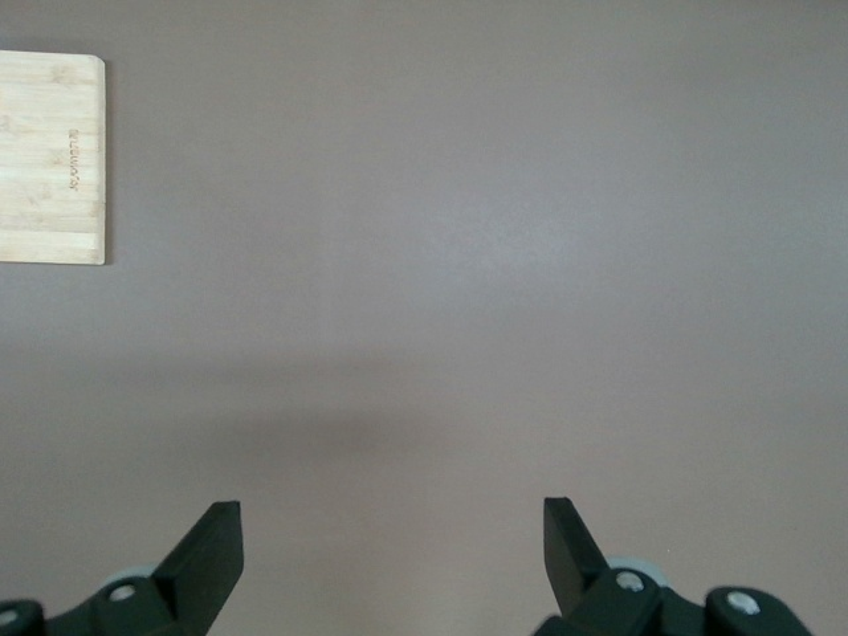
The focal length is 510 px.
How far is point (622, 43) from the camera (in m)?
0.601
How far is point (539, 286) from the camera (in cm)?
61.9
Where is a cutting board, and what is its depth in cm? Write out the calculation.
Position in the image: (51, 92)
Endpoints: (52, 53), (52, 263)
Size in the image = 263 - 53 = 210 px
Actual size ≈ 23.9 cm
Distance from the camera = focal length × actual size / size in the image = 510 × 23.9 / 210 = 58.0 cm
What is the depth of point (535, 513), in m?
0.637
